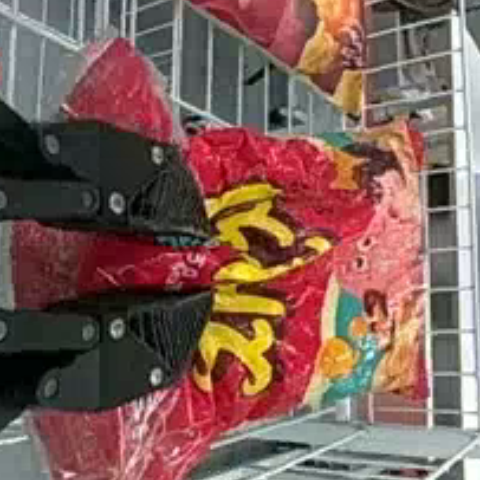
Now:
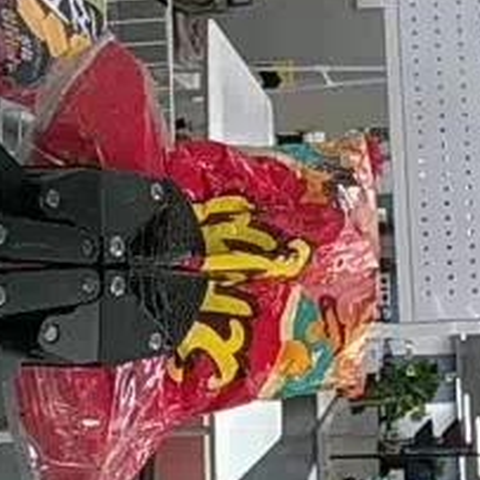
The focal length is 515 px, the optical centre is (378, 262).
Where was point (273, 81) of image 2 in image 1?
out of view
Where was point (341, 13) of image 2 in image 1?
out of view
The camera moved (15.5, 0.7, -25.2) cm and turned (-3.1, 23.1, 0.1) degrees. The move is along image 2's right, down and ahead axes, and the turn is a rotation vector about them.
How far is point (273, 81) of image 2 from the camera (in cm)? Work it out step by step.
Same point in image 1: out of view, so can't triangulate
Depth by eye: about 219.6 cm
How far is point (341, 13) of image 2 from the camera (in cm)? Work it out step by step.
Same point in image 1: out of view, so can't triangulate
Depth by eye: about 231.9 cm
